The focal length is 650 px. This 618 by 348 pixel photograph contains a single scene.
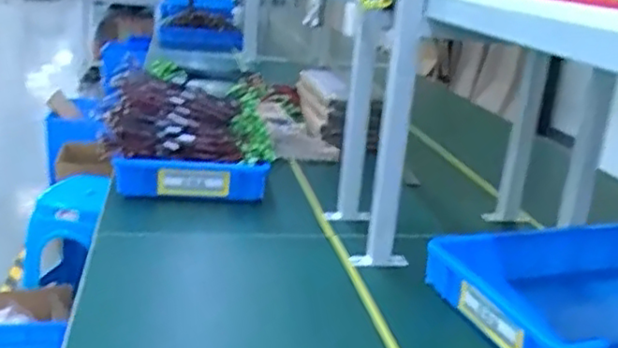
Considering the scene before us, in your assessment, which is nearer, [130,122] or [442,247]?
[442,247]

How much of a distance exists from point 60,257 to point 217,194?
0.868 metres

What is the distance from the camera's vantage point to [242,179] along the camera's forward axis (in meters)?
1.204

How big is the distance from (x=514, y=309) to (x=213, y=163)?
57.5 centimetres

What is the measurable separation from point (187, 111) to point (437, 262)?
0.595 metres

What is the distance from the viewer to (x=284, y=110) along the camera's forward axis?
192.2cm

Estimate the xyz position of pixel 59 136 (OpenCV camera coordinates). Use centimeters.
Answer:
(-95.5, -14.5, 248.1)

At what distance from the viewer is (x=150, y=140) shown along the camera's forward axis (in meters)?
1.206

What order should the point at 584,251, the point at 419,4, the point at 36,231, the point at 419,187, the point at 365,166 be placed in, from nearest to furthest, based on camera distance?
the point at 419,4, the point at 584,251, the point at 365,166, the point at 419,187, the point at 36,231

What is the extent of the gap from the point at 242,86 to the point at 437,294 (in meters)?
1.357

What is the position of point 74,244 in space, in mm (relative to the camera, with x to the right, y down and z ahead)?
(-658, 198, 1818)

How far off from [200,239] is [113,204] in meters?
0.260

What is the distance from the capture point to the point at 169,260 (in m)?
1.002

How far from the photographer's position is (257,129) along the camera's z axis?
1287 mm

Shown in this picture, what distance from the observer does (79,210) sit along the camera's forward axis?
1768 millimetres

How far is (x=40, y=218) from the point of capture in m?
1.747

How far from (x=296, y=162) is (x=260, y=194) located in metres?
0.298

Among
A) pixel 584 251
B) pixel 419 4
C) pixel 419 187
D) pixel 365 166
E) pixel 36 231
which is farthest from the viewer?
pixel 36 231

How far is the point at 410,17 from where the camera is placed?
0.923 metres

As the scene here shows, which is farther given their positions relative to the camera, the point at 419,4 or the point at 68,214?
the point at 68,214

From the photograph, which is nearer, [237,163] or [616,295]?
[616,295]

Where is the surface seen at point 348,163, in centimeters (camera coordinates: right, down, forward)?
(7.2, -1.9, 117.3)

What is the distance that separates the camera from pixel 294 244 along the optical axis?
107.4 cm
